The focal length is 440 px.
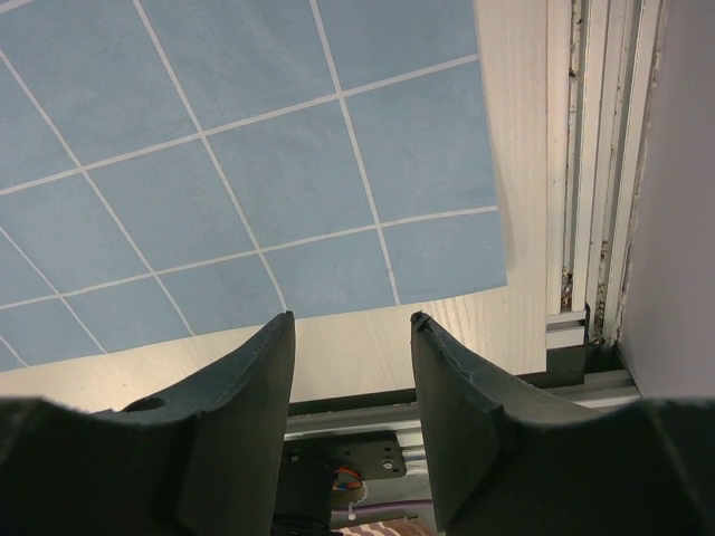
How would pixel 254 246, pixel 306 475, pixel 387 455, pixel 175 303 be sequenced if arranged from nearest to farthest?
pixel 254 246, pixel 175 303, pixel 306 475, pixel 387 455

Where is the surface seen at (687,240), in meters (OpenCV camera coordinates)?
(0.203, -0.018, 0.265)

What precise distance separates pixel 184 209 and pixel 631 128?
293mm

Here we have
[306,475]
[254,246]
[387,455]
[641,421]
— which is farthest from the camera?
[387,455]

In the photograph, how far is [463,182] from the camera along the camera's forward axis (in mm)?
258

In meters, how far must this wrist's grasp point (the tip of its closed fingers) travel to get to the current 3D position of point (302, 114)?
0.14

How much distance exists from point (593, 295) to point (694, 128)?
0.14m

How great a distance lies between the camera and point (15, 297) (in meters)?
0.33

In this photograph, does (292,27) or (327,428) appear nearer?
(292,27)

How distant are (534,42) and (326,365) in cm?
26.6

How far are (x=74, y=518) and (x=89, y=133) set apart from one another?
26.7 cm

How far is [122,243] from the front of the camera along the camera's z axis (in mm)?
295

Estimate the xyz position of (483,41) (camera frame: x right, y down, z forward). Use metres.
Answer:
(0.062, -0.113, 0.215)

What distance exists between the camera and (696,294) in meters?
0.27

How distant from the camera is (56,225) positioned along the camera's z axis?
0.944 feet

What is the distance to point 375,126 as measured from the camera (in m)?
0.24

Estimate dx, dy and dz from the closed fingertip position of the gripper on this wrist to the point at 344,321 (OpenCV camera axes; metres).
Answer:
(-0.008, 0.022, 0.179)

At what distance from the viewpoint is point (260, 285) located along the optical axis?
1.021ft

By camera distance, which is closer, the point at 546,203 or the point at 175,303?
the point at 546,203

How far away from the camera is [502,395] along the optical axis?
79 millimetres

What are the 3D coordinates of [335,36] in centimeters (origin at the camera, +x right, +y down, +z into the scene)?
(-1.1, -11.6, 21.5)

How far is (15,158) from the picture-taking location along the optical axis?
260 millimetres

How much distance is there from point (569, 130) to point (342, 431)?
31.7 centimetres

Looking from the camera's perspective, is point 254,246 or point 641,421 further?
point 254,246

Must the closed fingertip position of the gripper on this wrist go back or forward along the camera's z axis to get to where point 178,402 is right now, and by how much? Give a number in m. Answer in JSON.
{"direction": "back", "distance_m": 0.075}

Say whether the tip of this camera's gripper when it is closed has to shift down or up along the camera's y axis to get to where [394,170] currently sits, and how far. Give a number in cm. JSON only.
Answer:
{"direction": "up", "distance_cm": 7.5}

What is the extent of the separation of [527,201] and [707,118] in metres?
0.10
